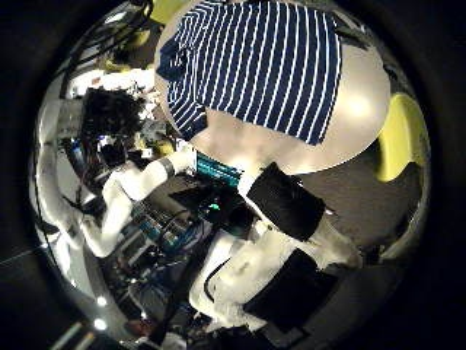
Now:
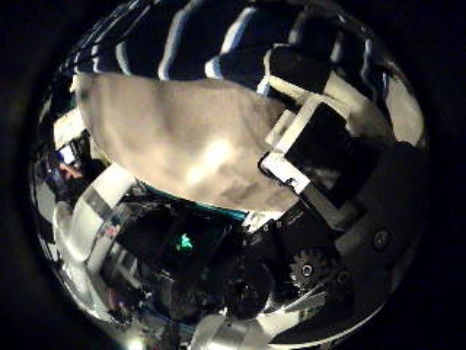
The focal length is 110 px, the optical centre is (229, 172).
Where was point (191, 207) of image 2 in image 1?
[226, 184]
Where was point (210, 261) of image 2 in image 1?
[230, 215]
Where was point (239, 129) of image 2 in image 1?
[260, 139]
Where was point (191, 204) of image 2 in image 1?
[227, 182]
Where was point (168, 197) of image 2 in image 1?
[212, 177]
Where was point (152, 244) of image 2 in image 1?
[195, 202]
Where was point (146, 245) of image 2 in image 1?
[191, 202]
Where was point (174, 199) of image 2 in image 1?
[216, 178]
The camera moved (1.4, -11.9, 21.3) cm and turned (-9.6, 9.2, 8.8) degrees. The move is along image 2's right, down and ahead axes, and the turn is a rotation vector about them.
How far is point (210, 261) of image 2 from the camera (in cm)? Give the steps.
Same point in image 1: (230, 215)
Lens distortion: too large to triangulate
Depth ~ 23.4 cm
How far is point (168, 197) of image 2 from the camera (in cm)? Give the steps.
Same point in image 1: (212, 177)
Lens distortion: too large to triangulate
Depth ~ 29.8 cm
